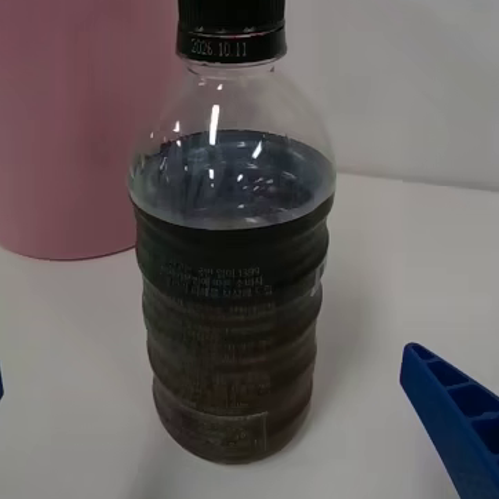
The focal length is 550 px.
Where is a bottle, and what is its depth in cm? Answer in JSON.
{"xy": [232, 236], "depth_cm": 15.8}
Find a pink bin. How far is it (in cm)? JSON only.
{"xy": [46, 29], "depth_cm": 26.5}
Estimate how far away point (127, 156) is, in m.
0.32
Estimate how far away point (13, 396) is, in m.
0.25
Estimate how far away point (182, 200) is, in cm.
16.0
